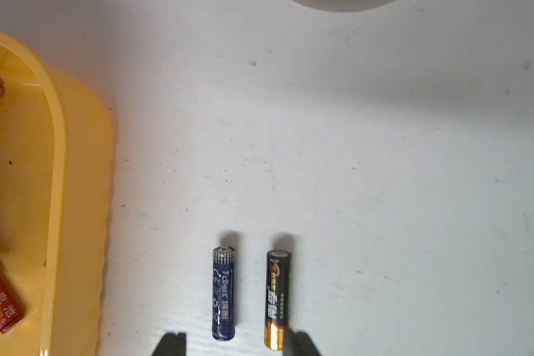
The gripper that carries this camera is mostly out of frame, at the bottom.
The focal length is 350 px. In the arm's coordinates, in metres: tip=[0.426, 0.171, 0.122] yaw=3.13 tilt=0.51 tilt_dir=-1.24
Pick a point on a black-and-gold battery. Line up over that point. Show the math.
Black-and-gold battery: pixel (276, 299)
Spot straight below the gripper: (264, 253)
Gap right in the picture ≈ 0.007 m
Gap up in the picture ≈ -0.022 m
Picture right, in the arm's axes = (cos(yaw), sin(yaw)) = (cos(3.13), sin(3.13)) = (-1.000, 0.012)
Picture up, in the arm's axes = (-sin(yaw), cos(yaw)) = (-0.012, -1.000)
Move = gap right × picture right + gap up × picture up = 0.007 × (-1.000, 0.012) + (-0.022) × (-0.012, -1.000) = (-0.007, 0.022) m
Goal = tip + move = (0.426, 0.171) + (-0.007, 0.022) = (0.419, 0.193) m
Length of the move = √((-0.007)² + 0.022²) = 0.023 m
Lined up before the move (within 0.02 m)? 0.023 ≥ 0.02, so no
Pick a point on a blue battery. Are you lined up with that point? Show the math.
Blue battery: pixel (223, 295)
Spot straight below the gripper: (264, 253)
Gap right in the picture ≈ -0.022 m
Gap up in the picture ≈ -0.022 m
Picture right, in the arm's axes = (cos(yaw), sin(yaw)) = (cos(3.13), sin(3.13)) = (-1.000, 0.012)
Picture up, in the arm's axes = (-sin(yaw), cos(yaw)) = (-0.012, -1.000)
Move = gap right × picture right + gap up × picture up = -0.022 × (-1.000, 0.012) + (-0.022) × (-0.012, -1.000) = (0.022, 0.022) m
Goal = tip + move = (0.426, 0.171) + (0.022, 0.022) = (0.448, 0.193) m
Length of the move = √(0.022² + 0.022²) = 0.031 m
Lined up (within 0.02 m)? 0.031 ≥ 0.02, so no
